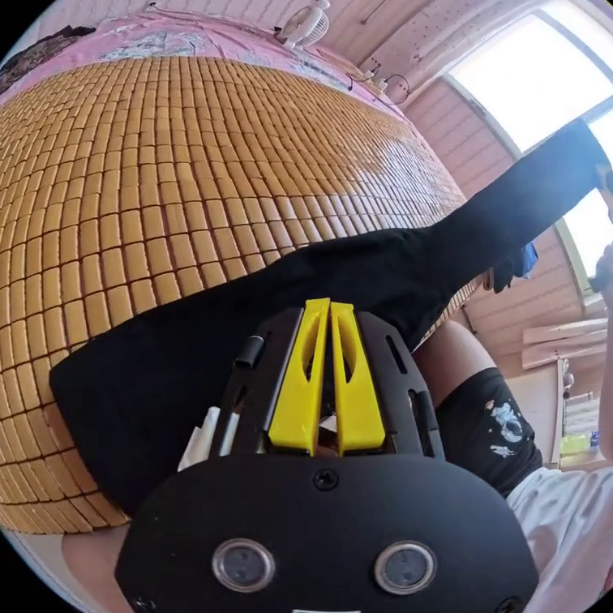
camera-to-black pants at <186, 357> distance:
17.2 cm
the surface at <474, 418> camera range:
25.5 cm
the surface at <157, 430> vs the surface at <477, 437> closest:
the surface at <157, 430>
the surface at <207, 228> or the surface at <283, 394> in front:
the surface at <283, 394>
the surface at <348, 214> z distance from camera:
34.3 cm
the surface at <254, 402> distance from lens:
7.1 cm
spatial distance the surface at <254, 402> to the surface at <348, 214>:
33.5 cm
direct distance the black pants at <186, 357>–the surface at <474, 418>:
37.4 cm
